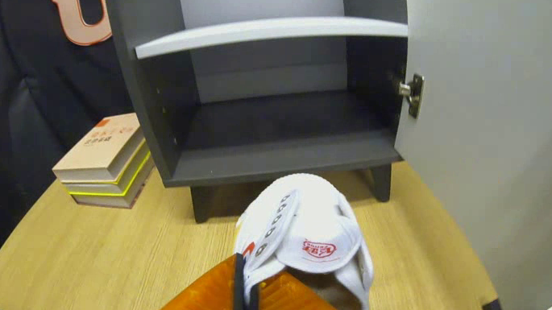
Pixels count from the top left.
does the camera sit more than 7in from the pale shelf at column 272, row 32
Yes
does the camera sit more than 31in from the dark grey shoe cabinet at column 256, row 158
No
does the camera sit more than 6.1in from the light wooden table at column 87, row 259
Yes
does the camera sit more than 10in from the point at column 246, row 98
Yes
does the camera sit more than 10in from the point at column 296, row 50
Yes
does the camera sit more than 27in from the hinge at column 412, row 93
No
